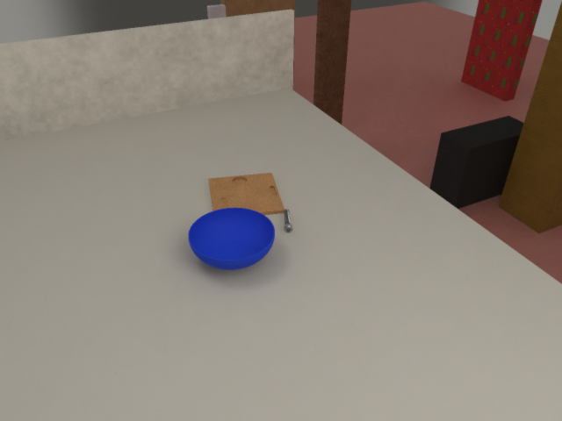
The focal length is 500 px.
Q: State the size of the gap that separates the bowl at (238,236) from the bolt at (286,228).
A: 5.5 cm
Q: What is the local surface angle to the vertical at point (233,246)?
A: 90°
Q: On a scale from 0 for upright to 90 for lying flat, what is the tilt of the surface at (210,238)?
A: 50°
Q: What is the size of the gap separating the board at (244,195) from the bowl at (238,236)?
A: 5.7 cm
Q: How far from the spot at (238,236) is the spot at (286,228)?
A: 10.4 cm
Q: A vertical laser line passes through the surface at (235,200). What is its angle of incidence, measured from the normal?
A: 0°
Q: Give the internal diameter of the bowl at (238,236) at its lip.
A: 16.4 cm
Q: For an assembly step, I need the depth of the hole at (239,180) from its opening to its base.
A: 0.8 cm
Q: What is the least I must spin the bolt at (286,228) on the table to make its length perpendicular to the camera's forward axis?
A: 87°
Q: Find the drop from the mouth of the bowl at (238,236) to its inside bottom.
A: 5.5 cm
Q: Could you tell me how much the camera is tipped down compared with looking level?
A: 35°
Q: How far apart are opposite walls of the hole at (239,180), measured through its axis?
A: 3.7 cm
